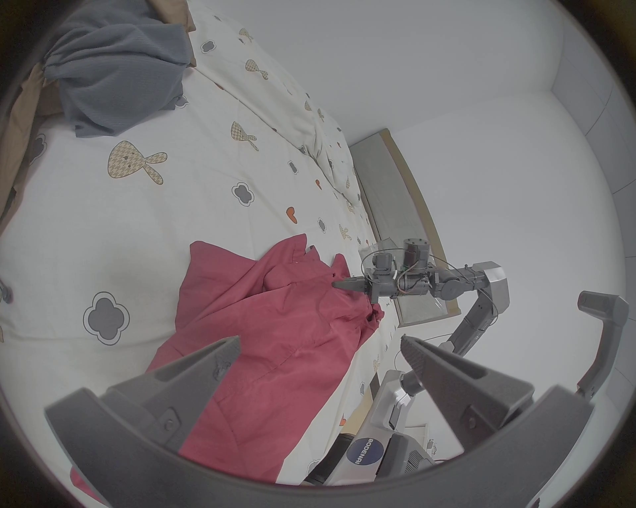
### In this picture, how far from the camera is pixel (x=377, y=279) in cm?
34.0

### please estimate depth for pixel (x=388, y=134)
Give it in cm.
116.9

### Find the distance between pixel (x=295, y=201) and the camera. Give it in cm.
43.3

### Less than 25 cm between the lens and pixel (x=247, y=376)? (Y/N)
Y

